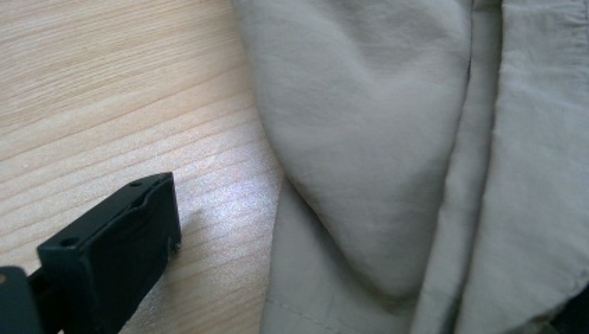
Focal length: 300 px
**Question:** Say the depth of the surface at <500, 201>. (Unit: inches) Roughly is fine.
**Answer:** 3 inches

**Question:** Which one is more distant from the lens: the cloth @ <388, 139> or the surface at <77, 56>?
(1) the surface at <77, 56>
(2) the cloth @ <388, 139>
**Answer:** (1)

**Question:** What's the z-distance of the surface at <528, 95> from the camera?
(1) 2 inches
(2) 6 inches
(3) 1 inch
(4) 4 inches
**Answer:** (4)

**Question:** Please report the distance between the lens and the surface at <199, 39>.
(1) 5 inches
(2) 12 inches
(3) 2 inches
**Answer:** (1)

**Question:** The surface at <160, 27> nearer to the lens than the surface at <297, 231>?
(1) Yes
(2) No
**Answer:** (2)

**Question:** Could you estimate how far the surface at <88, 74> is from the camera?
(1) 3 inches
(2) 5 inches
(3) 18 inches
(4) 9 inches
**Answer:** (2)

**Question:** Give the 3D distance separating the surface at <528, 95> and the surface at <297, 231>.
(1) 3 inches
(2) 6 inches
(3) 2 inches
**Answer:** (1)

